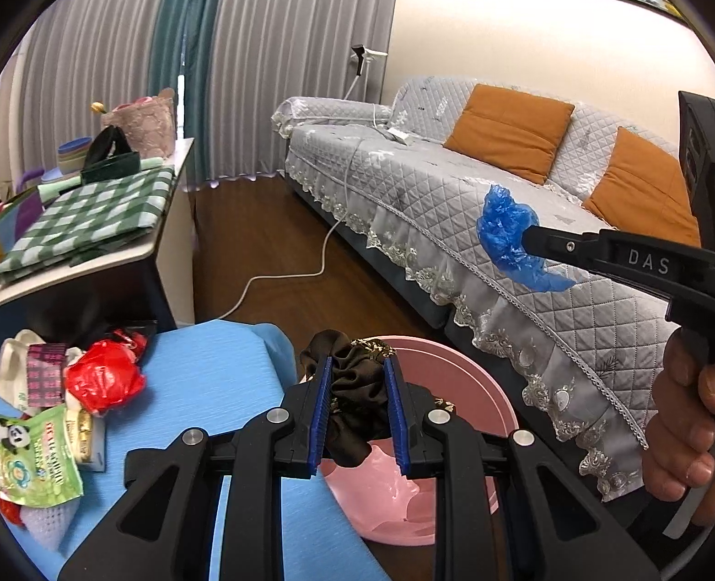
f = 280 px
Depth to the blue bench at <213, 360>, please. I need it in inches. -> The depth is 10in.
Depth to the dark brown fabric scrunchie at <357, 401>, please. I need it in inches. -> The depth is 4in.
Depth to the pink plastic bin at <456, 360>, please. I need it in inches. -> The depth is 13in.
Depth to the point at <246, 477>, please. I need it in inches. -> The depth is 2in.
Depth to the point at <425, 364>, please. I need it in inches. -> The depth is 14in.
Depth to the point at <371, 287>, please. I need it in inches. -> The depth is 36in.
